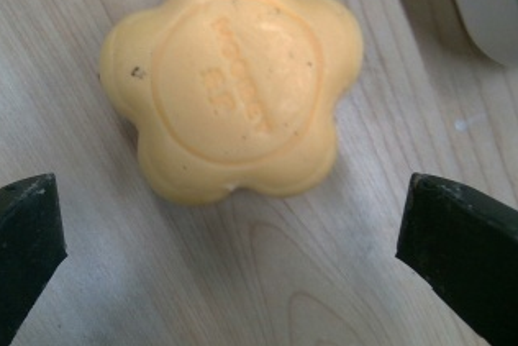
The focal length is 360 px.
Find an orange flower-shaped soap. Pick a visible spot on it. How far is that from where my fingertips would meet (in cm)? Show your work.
Where the fingertips would meet: at (239, 196), depth ≈ 11.2 cm
Orange flower-shaped soap: at (233, 86), depth ≈ 8.0 cm
Forward = object depth - fingertip depth = 8.0 - 11.2 = -3.2 cm
Right of the fingertips ≈ -0.4 cm
Down from the fingertips ≈ -2.7 cm
Distance = √(forward² + right² + down²) = √((-3.2)² + (-0.4)² + (-2.7)²) = 4.2 cm
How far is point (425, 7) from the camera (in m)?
0.111
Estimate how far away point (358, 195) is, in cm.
12.0
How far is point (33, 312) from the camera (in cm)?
12.7
